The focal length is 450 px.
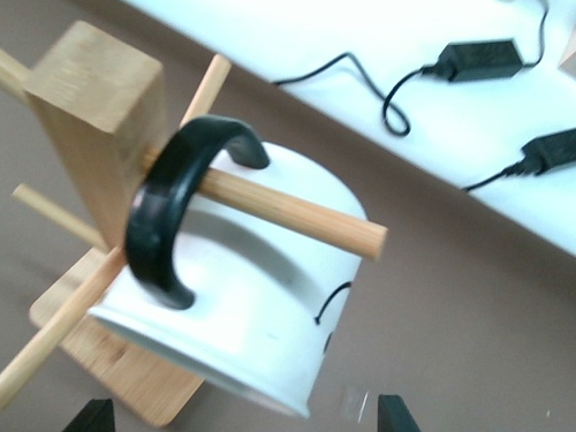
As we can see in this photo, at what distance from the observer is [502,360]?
47.2cm

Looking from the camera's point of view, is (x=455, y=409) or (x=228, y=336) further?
(x=455, y=409)

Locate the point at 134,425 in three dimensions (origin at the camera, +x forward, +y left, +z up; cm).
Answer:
(37.2, 13.3, -18.1)

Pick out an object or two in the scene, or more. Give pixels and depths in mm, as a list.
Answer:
- mug (240, 293): 143 mm

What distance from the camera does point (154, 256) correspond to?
11.9cm

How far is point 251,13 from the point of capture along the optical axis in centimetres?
59.1

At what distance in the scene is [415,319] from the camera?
0.466 metres

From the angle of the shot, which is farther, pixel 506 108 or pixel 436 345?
pixel 506 108

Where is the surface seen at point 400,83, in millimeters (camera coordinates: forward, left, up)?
(593, -146, 172)

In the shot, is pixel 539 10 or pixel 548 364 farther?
pixel 539 10

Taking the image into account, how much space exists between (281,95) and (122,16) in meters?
0.209

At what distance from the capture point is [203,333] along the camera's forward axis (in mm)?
137

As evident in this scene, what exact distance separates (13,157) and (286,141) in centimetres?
28.3

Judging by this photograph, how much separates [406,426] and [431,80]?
0.570 m

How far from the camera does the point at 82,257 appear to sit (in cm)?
41.4

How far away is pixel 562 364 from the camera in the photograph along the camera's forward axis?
0.486 m

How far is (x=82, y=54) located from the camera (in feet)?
0.367

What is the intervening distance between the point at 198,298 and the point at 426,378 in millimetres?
375
